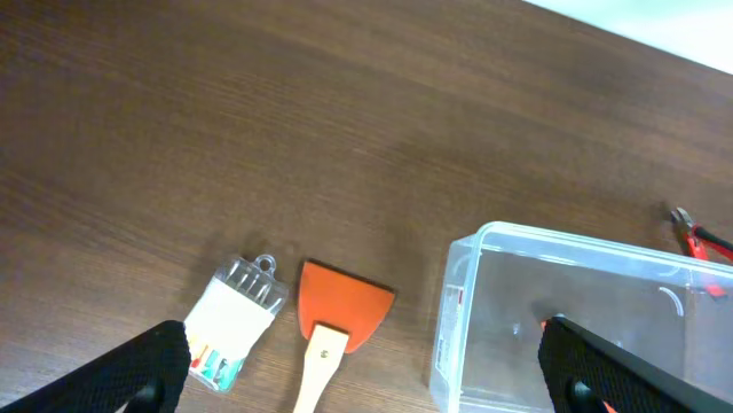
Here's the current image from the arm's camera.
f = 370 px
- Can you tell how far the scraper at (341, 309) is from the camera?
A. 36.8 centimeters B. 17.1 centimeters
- A
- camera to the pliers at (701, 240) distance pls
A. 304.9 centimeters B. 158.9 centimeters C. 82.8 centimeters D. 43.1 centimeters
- D
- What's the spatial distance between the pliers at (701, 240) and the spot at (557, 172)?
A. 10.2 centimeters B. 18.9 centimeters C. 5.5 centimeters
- B
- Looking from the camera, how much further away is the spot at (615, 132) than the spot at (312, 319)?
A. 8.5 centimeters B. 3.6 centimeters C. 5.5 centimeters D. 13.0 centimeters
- A
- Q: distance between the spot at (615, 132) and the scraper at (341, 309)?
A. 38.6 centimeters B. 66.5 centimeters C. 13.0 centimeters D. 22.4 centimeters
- A
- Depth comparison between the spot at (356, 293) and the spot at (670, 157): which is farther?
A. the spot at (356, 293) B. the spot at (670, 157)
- B
